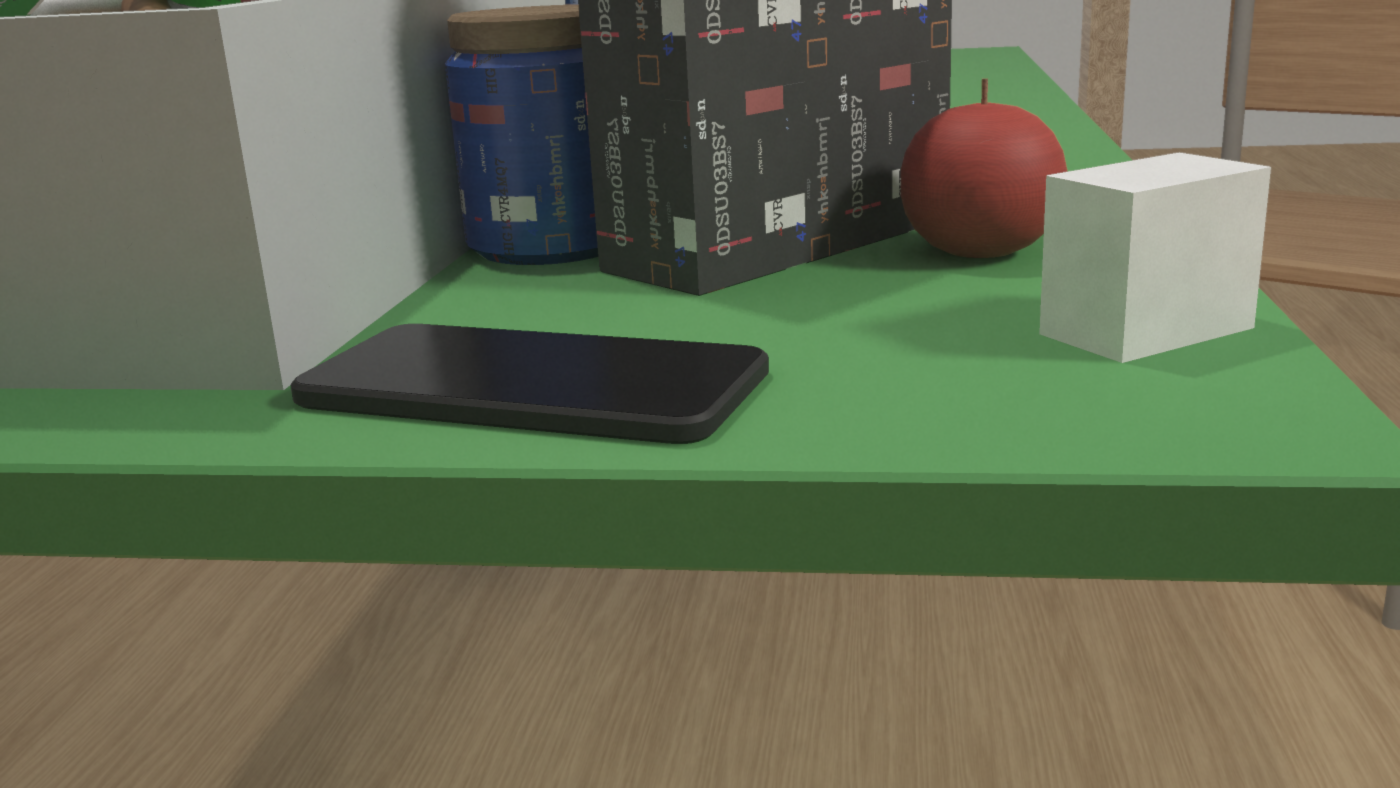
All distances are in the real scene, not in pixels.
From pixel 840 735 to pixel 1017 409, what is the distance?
1.162 m

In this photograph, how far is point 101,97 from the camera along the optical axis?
391 mm

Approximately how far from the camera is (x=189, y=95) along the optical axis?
1.268ft

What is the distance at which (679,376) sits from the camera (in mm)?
385

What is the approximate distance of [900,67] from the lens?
0.549 metres

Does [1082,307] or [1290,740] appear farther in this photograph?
[1290,740]

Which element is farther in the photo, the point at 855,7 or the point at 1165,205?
the point at 855,7

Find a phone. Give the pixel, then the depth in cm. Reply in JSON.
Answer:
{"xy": [539, 381], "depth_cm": 38.7}

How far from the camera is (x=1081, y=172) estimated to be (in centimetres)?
41.5

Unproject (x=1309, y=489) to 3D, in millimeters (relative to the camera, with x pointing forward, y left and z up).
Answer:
(315, -151, -24)

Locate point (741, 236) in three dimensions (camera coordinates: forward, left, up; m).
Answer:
(0.505, -0.016, 0.063)

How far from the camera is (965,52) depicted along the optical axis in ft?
4.307

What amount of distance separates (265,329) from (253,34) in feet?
0.303

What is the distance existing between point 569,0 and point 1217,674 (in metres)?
1.324

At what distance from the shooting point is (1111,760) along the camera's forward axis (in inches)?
54.87

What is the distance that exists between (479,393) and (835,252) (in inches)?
8.54

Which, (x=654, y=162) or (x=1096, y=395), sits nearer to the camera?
(x=1096, y=395)

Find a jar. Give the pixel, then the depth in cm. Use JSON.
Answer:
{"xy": [522, 134], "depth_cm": 53.2}

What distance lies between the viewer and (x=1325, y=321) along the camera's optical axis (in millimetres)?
2784
